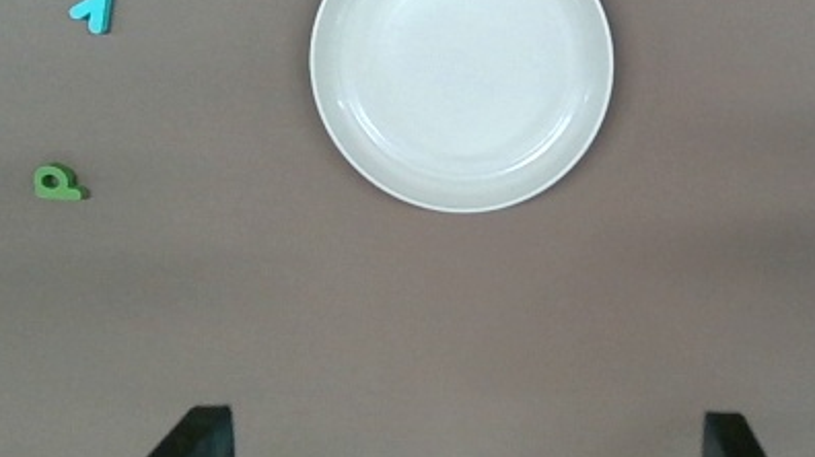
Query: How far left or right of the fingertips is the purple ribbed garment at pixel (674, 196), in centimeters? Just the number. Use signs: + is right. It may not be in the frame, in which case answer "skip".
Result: skip
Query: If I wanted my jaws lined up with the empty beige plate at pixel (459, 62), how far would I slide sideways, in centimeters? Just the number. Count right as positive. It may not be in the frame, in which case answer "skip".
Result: -3.2
